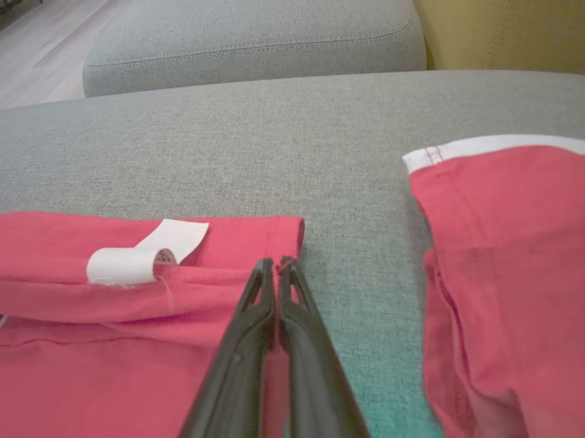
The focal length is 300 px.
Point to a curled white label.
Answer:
(138, 258)

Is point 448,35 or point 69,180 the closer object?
point 69,180

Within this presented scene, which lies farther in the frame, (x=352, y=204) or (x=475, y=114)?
(x=475, y=114)

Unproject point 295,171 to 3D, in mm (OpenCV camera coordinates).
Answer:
(1, -30, 190)

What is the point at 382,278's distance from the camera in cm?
14.1

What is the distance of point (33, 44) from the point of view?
1.597 m

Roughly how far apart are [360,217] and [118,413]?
5.53 inches

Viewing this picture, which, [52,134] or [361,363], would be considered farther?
[52,134]

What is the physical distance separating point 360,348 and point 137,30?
56.5 centimetres

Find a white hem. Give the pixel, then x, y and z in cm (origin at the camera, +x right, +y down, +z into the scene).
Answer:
[500, 143], at (9.8, -3.5, 14.8)

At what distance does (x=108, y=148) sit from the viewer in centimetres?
22.3

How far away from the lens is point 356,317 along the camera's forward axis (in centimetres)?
13.0

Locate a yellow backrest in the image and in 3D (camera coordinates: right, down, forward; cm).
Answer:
(553,37), at (27.7, -19.3, 33.4)

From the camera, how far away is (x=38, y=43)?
1600 mm

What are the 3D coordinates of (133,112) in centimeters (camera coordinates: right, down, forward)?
(-14.1, -9.5, 26.5)

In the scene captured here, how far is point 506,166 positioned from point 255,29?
1.348 ft

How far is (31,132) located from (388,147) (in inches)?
12.11

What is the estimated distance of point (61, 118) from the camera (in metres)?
0.272

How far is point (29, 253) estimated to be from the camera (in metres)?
0.135

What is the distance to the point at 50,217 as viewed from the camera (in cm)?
15.5
